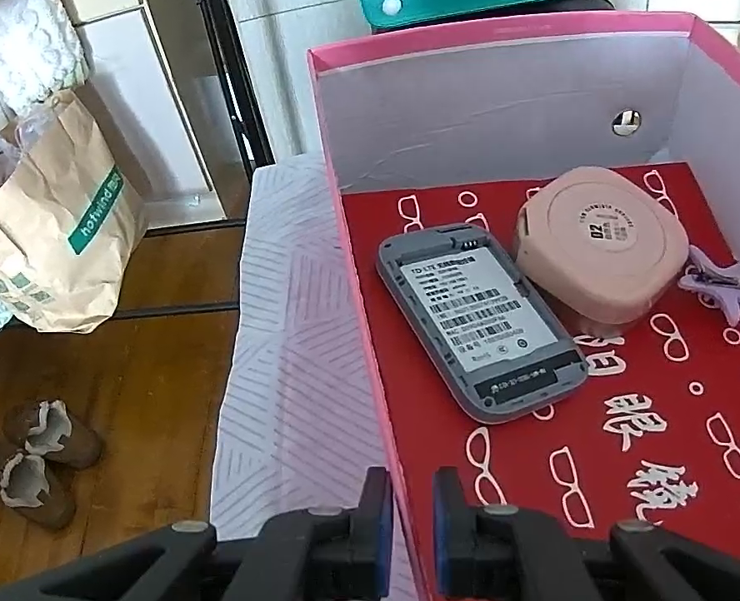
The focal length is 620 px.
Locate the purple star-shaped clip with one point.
(x=728, y=290)
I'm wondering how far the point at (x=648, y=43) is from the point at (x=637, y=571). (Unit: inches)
approx. 11.3 inches
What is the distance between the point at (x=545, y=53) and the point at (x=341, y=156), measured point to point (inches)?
approx. 4.5 inches
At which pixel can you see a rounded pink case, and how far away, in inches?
(x=603, y=248), 10.3 inches
